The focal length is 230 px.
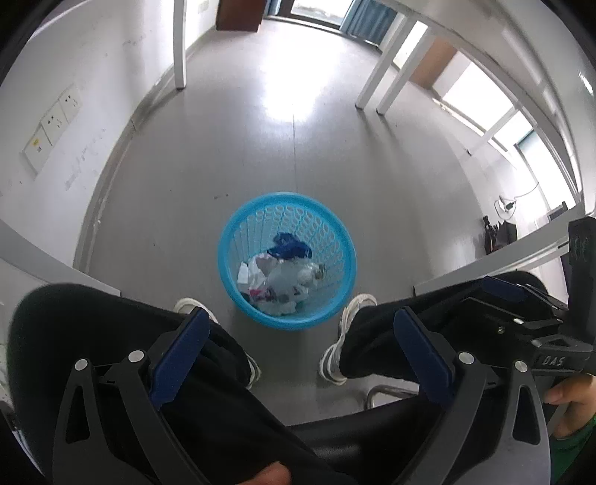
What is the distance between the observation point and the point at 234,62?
1060 mm

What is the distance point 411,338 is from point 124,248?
2.447ft

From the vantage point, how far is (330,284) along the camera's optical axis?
1.652ft

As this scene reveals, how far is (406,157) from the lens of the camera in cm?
106.0

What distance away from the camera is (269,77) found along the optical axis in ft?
3.447

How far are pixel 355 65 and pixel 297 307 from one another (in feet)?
6.510

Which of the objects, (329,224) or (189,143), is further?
(189,143)

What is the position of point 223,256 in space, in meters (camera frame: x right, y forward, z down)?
(-0.136, 0.387, 0.016)

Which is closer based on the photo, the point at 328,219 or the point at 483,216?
the point at 328,219

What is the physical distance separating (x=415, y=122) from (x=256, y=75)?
1.089 m

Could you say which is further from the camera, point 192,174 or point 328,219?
point 192,174

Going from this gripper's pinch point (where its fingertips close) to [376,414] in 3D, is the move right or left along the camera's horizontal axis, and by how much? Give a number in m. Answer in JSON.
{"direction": "right", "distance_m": 0.094}

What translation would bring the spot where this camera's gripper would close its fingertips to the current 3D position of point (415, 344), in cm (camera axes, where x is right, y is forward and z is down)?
(5.2, -4.2, 1.0)

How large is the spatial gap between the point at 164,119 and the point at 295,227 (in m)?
0.808

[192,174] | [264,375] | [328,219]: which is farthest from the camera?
[192,174]

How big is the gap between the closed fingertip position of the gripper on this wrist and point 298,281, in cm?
42.2

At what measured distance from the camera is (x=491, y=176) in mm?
1476

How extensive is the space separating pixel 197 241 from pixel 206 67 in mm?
1168

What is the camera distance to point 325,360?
0.576 meters

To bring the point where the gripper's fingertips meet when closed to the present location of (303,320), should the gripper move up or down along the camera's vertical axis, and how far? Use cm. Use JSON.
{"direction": "down", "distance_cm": 9.0}

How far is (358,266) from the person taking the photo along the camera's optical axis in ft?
2.408

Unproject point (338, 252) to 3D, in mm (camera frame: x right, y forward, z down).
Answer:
(80, 490, 11)

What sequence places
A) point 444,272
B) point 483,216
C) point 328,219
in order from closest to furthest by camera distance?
point 328,219 < point 444,272 < point 483,216

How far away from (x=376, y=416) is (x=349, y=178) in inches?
32.34

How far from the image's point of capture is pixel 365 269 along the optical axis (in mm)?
737

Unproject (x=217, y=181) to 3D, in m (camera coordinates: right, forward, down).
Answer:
(-0.280, 0.716, -0.222)

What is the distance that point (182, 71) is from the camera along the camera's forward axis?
75.6 centimetres
